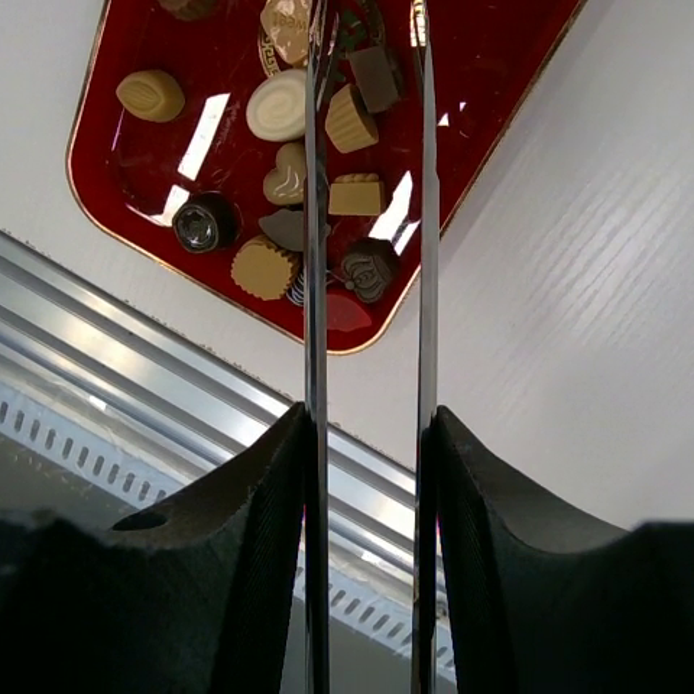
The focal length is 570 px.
Toward which side of the frame must the red tray at pixel (x=492, y=46) be moved to get to the tan heart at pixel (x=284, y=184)? Say left or right. Return JSON.
Answer:
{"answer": "left"}
Starting from the red tray at pixel (x=492, y=46), which way in the image do you go to reach the tan heart: up or down? Return JSON.
Answer:
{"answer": "down"}
